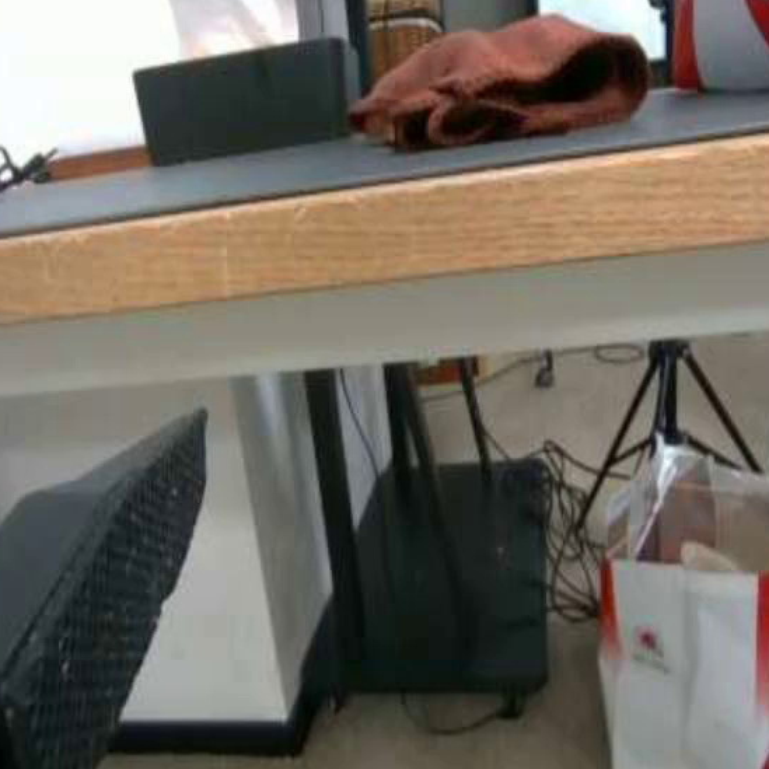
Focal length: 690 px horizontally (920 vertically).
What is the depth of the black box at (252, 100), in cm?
74.7
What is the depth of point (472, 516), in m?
1.477
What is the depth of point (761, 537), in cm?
106.8
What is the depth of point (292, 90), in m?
0.723
